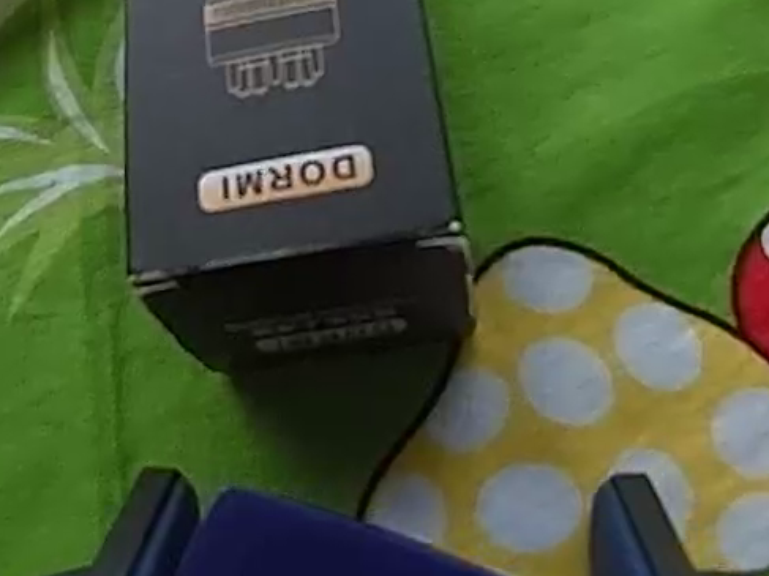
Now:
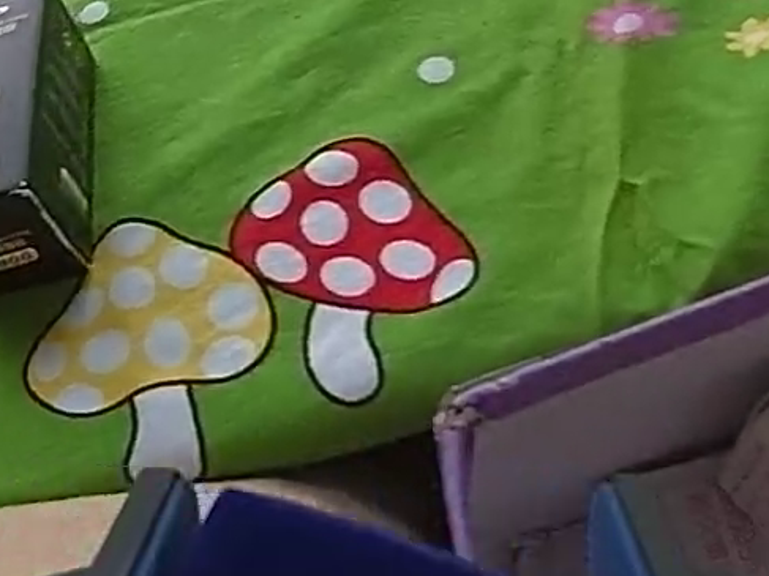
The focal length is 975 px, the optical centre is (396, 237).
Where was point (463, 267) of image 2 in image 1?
out of view
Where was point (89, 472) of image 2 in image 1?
out of view
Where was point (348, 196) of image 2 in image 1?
out of view
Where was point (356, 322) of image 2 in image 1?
out of view
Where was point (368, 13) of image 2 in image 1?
out of view
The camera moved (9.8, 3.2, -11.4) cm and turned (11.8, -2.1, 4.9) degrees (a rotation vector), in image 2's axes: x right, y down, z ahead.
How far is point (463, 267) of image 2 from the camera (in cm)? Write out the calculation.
Match in image 1: out of view, so can't triangulate
Estimated depth ~ 22.7 cm
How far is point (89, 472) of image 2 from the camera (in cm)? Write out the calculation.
Match in image 1: out of view, so can't triangulate
Estimated depth ~ 21.3 cm
